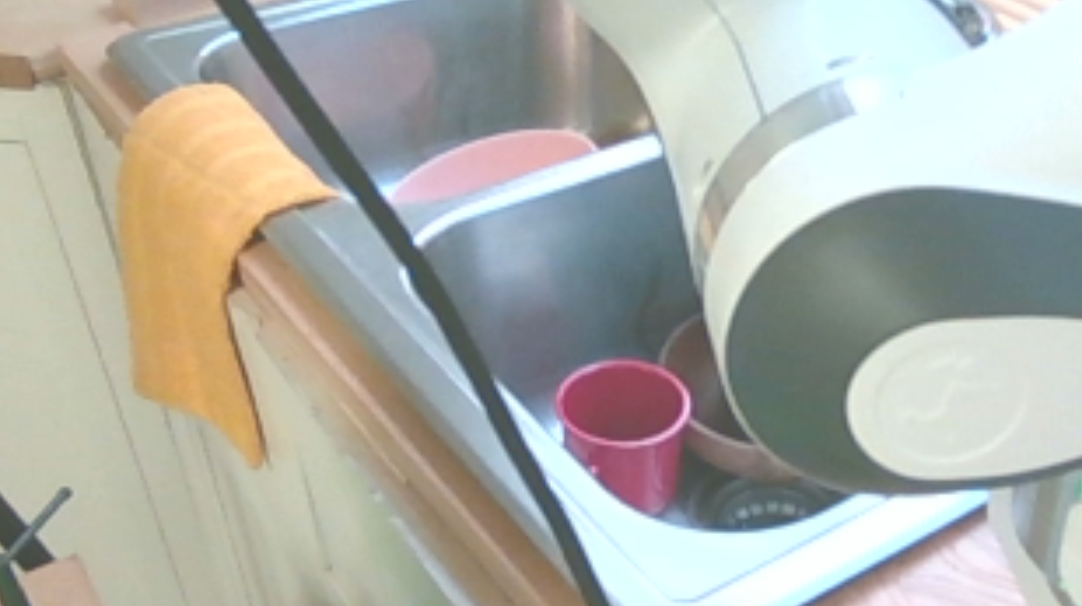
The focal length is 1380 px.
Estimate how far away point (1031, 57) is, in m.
0.304
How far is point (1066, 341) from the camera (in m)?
0.295
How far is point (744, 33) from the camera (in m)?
0.372
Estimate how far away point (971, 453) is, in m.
0.312
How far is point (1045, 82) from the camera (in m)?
0.299
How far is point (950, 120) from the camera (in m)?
0.300
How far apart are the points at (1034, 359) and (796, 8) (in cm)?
12.7
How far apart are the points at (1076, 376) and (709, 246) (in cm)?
9.1
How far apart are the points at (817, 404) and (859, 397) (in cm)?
0.9
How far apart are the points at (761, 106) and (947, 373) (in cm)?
8.6
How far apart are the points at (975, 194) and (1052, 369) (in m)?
0.042
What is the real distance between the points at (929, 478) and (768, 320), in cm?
5.3
